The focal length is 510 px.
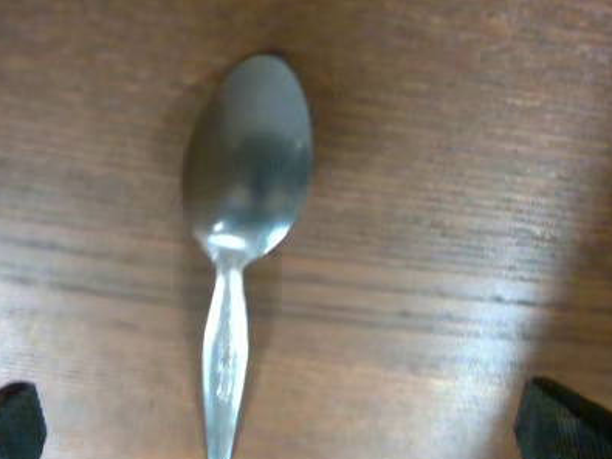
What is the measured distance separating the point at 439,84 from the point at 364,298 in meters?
0.058

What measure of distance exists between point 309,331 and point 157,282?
0.043m

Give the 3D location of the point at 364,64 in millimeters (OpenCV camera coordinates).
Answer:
(13, -36, 111)

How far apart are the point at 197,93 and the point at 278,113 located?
0.019 metres

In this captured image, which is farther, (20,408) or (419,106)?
(419,106)

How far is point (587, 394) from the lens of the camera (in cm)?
15.4

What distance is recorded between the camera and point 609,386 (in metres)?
0.153

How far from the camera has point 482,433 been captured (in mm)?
160

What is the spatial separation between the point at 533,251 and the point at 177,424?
0.375 ft

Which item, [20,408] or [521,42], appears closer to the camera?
[20,408]

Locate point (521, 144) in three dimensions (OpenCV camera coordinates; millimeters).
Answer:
(50, -20, 120)

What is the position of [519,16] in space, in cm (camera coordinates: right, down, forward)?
(4.5, -4.5, 10.8)

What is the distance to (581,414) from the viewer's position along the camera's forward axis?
3.07 inches

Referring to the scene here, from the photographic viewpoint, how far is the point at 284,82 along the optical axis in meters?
0.109

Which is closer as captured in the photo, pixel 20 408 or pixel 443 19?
pixel 20 408

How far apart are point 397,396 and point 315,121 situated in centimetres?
8.7

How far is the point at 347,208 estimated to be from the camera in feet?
0.412

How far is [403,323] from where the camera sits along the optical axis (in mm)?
141

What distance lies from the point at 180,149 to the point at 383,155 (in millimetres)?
48

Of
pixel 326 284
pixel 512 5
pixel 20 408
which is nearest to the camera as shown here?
pixel 20 408

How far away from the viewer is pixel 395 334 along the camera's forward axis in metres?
0.142

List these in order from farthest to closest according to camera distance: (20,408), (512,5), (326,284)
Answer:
1. (326,284)
2. (512,5)
3. (20,408)

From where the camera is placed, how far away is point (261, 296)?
13.5 cm
